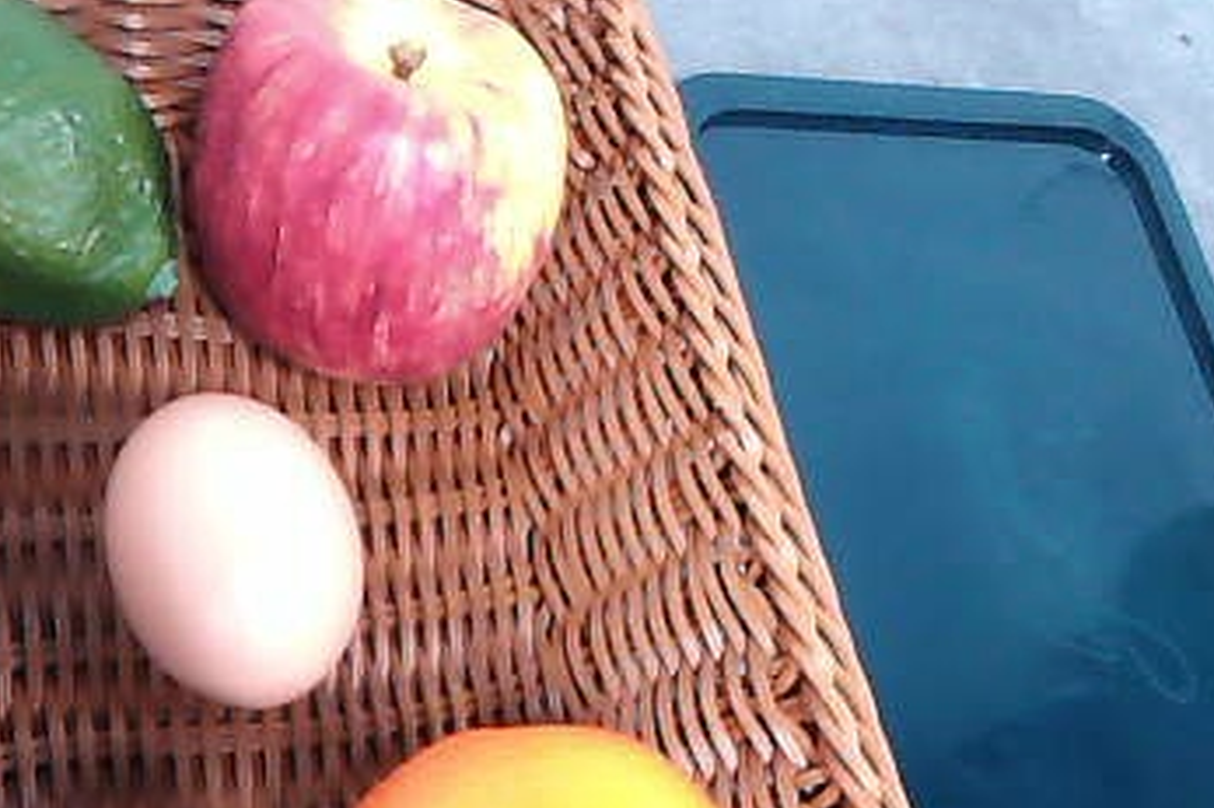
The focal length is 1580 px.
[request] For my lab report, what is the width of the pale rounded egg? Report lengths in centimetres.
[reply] For the pale rounded egg, the width is 4.3 centimeters.
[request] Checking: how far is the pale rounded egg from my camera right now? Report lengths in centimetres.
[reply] The distance from the camera to the pale rounded egg is 26.7 centimeters.
